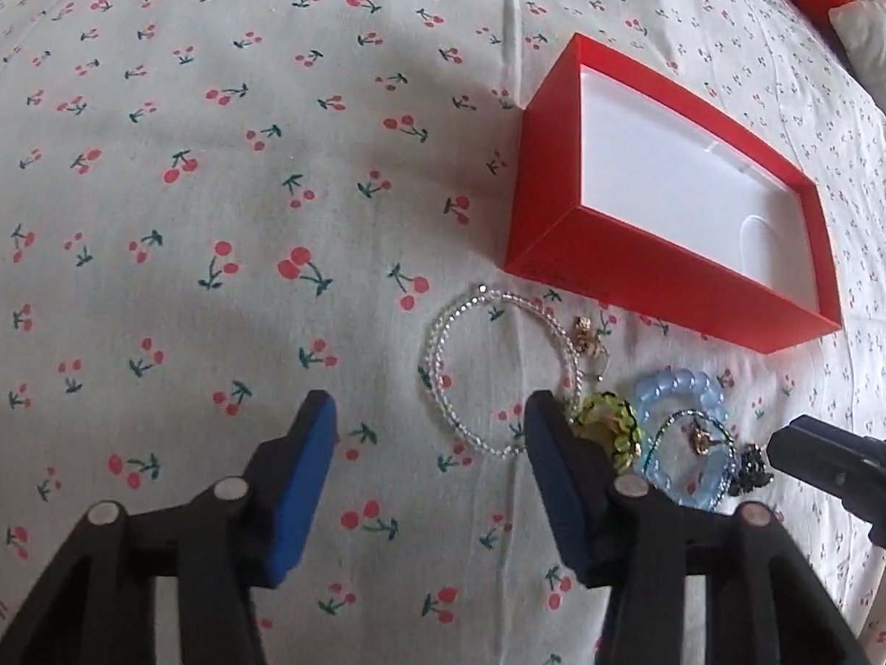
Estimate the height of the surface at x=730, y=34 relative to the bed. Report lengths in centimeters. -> It's 1.7 cm up.
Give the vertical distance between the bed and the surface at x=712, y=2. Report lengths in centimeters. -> It's 2.6 cm up.
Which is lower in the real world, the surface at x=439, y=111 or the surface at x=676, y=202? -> It's the surface at x=439, y=111.
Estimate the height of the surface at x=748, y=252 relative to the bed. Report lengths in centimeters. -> Its height is 2.7 cm.
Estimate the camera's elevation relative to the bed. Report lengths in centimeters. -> It's 14.5 cm up.
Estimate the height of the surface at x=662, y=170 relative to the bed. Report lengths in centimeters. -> It's 2.8 cm up.
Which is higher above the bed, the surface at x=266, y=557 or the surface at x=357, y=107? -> It's the surface at x=266, y=557.
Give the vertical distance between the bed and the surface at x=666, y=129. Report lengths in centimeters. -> Its height is 3.1 cm.
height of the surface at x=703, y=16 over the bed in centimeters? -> Its height is 1.7 cm.
